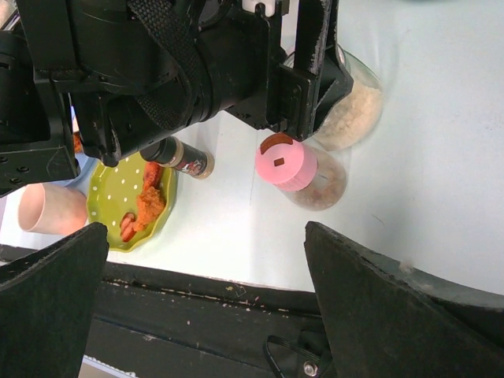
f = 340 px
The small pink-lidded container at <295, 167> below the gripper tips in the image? no
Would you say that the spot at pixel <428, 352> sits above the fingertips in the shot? no
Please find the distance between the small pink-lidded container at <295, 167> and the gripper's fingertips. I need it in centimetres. 16.0 centimetres
